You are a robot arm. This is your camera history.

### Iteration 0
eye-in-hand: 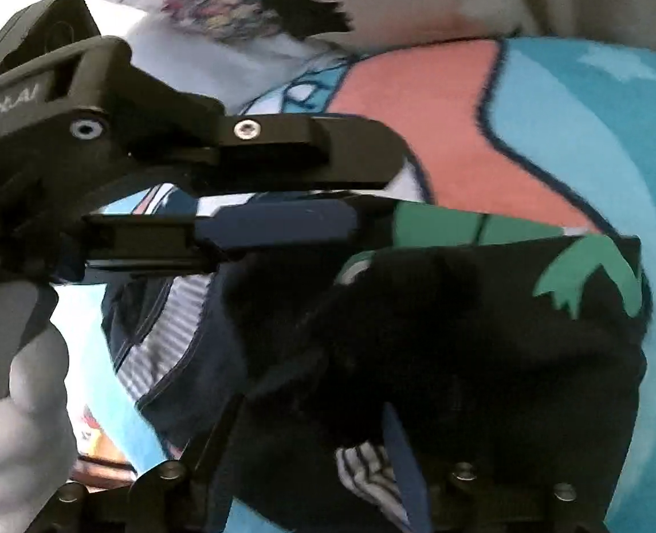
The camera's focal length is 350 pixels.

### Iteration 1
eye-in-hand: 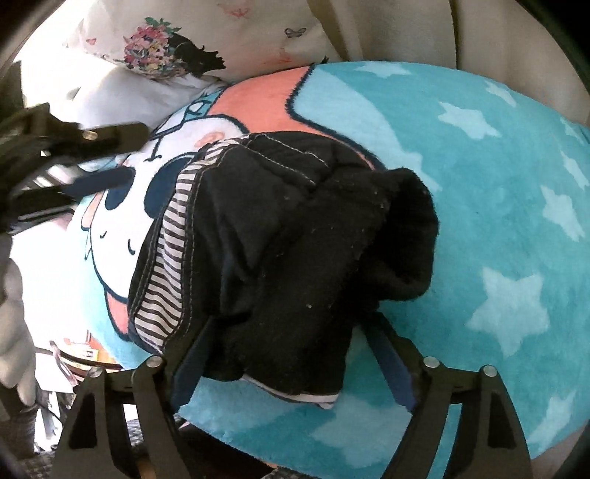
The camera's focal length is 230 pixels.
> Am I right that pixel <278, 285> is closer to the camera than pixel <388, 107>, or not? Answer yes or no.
Yes.
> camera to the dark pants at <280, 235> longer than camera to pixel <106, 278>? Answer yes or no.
No.
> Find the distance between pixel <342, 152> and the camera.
103 mm.
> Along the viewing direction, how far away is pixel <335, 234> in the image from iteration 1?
83 mm.
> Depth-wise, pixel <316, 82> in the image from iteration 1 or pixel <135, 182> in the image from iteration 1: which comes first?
Pixel <316, 82> in the image from iteration 1.
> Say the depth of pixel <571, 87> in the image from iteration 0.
172 mm.
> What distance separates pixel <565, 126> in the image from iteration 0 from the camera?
165 mm.
